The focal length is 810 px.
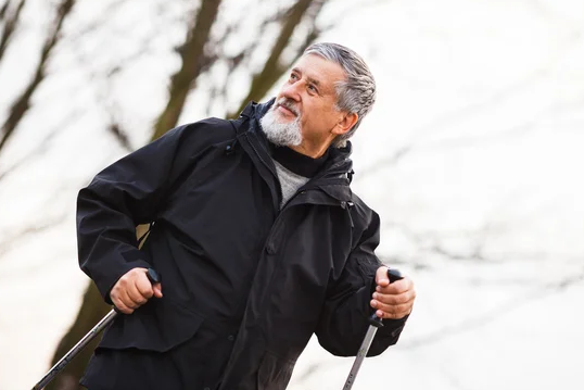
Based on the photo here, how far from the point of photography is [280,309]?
110 inches

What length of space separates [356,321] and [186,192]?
0.77m

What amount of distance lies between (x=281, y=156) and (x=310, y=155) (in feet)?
0.54

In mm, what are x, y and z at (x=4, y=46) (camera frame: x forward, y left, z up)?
(9450, 3346, 1733)

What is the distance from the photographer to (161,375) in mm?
2671

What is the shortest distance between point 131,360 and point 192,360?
0.66 ft

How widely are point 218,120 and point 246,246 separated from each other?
52 centimetres

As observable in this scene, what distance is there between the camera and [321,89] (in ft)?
10.7

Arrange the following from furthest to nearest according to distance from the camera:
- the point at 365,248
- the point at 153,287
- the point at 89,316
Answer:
the point at 89,316 > the point at 365,248 > the point at 153,287

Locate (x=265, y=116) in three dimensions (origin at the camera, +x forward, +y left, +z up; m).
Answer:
(3.09, 0.10, 0.30)

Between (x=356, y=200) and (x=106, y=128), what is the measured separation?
470cm

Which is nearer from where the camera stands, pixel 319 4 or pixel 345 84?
pixel 345 84

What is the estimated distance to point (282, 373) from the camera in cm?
289

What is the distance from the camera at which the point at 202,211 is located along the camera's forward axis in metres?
2.84

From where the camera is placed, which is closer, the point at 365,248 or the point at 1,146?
the point at 365,248

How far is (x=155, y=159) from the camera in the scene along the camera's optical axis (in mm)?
2865

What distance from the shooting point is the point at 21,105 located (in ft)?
31.2

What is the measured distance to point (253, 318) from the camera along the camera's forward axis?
2.72 metres

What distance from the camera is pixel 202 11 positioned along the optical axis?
6.38 m

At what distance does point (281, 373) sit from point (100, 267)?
74 centimetres

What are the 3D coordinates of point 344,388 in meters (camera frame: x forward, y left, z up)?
(2.99, -0.19, -0.71)

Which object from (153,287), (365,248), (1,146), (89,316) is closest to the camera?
(153,287)
